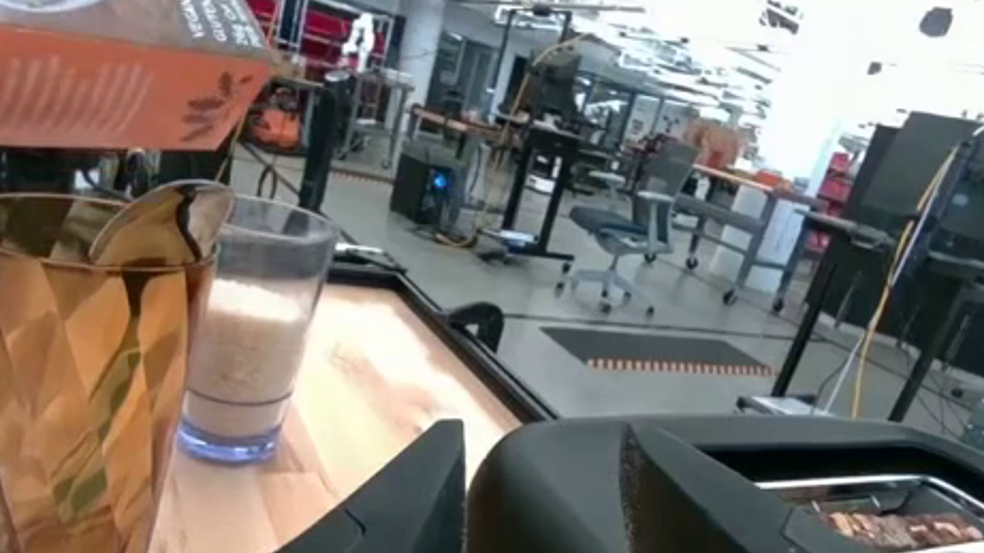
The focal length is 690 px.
Test item: indicate whether the spoon at (x=163, y=231) is located left or right of the gripper. Compared with the jaws, the spoon at (x=163, y=231) is off to the left.
Quick sanity check: is the amber cup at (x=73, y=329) closer than 0.3 m to the end effector tips? True or false? true
what depth is the spoon at (x=163, y=231) at From the viewpoint of this photo, the spoon at (x=163, y=231) is 0.256 m away.
